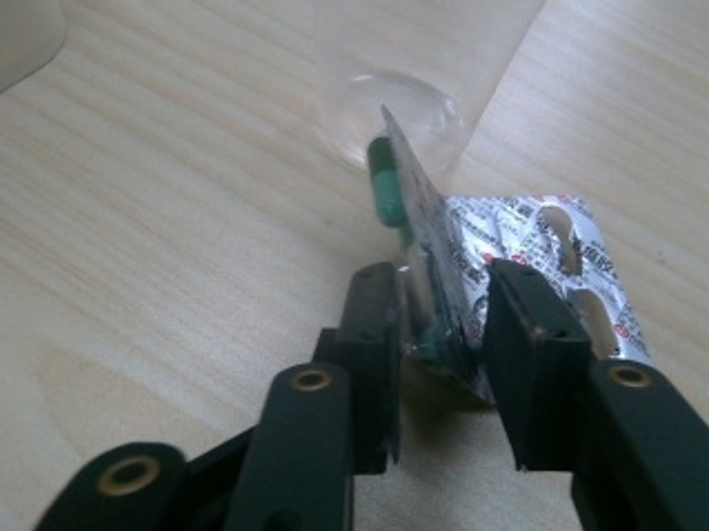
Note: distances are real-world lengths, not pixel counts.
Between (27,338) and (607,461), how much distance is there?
0.116 metres

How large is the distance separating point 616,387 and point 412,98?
8.7 cm

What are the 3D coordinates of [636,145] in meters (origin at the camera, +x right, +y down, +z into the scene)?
(0.103, -0.044, 0.167)

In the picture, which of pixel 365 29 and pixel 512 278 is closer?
pixel 512 278

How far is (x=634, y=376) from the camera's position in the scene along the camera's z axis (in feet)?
0.212

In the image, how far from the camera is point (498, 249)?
10.2 centimetres

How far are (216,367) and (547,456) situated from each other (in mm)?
73

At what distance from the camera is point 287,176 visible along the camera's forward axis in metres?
0.141

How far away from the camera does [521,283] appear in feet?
0.272

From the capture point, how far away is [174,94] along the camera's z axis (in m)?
0.151

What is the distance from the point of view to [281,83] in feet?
0.521

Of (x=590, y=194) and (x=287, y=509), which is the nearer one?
(x=287, y=509)

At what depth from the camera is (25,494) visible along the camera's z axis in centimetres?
9.7

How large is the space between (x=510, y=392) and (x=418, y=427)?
0.038 meters

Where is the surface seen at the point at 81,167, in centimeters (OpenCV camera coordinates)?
(-7.2, -2.6, 13.4)

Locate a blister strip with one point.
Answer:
(418,238)

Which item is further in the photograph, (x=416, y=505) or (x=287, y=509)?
(x=416, y=505)

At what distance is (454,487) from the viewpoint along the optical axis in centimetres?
10.5
